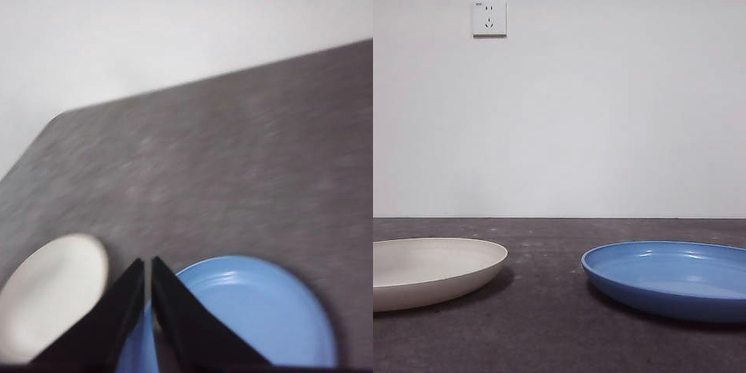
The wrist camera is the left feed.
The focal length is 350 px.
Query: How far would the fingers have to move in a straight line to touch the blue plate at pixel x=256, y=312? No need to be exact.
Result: Roughly 0.30 m.
